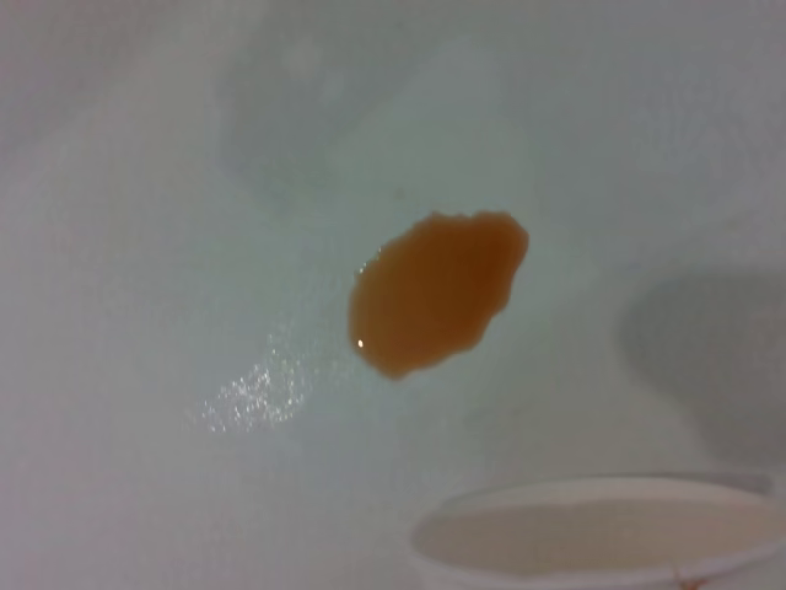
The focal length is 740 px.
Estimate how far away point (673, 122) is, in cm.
20.7
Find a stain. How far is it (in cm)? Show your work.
Position in the image: (457, 261)
Edge pixels: (368, 360), (505, 214)
Size in the image = √((505 − 368)² + (360 − 214)²) = 200 px
Real size ≈ 5.6 cm
Distance = focal length × real size / size in the image = 740 × 5.6 / 200 = 20.7 cm
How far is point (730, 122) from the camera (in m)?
0.207
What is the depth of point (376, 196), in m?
0.209
